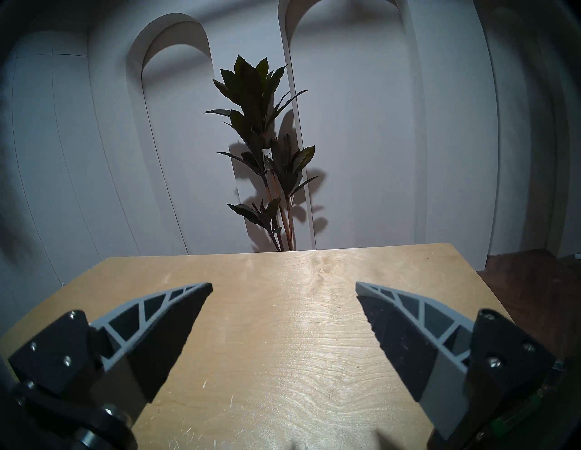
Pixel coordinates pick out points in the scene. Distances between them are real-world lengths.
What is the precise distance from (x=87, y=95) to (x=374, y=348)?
256.4 centimetres

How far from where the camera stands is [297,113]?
146.9 cm

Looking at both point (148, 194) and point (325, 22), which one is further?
point (148, 194)

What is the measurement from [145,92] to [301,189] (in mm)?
1592

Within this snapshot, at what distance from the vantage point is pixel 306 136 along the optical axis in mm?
1583

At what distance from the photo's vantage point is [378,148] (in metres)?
1.499

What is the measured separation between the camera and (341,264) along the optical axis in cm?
52.3

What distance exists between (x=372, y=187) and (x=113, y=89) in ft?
7.380

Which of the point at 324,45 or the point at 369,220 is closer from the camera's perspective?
the point at 324,45

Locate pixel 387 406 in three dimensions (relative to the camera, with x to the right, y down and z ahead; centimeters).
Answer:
(11.8, 21.3, 21.9)

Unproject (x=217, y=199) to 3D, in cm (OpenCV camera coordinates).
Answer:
(-58.4, -20.8, 189.4)

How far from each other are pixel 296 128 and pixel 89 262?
1.933 metres

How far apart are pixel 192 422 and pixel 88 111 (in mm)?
2391

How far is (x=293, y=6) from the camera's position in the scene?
4.181ft

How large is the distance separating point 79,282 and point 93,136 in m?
1.648

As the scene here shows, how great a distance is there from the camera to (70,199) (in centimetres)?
143.9

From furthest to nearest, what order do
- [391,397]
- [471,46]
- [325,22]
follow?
[325,22], [471,46], [391,397]

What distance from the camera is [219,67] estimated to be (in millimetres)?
1346

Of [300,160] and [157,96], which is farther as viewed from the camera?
[157,96]

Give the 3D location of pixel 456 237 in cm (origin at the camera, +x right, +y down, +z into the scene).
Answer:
(119.1, 9.5, 140.5)

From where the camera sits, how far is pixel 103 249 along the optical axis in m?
1.718

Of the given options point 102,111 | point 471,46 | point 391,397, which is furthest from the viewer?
point 102,111

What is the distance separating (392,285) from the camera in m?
0.419
